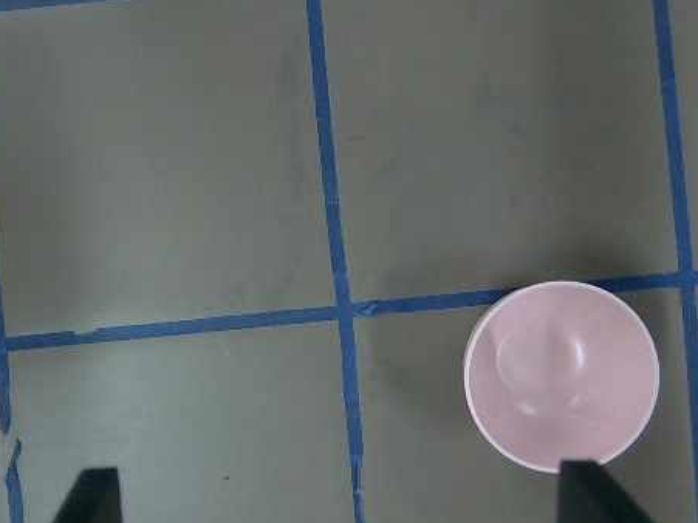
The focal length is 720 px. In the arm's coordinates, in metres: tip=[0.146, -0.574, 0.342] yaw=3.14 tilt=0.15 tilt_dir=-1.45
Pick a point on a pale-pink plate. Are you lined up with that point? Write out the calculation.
Pale-pink plate: pixel (562, 367)
Where the gripper would land: (314, 327)
Offset right in the picture: about 0.169 m
Offset up in the picture: about -0.031 m
Picture right, in the arm's axes = (cos(yaw), sin(yaw)) = (cos(3.14), sin(3.14)) = (-1.000, 0.002)
Picture up, in the arm's axes = (-sin(yaw), cos(yaw)) = (-0.002, -1.000)
Move = offset right * picture right + offset up * picture up = 0.169 * (-1.000, 0.002) + (-0.031) * (-0.002, -1.000) = (-0.169, 0.031) m
Target = tip + move = (0.146, -0.574) + (-0.169, 0.031) = (-0.023, -0.543) m
Distance to move = sqrt((-0.169)^2 + 0.031^2) = 0.172 m
Lined up (within 0.02 m)? 0.172 >= 0.02, so no
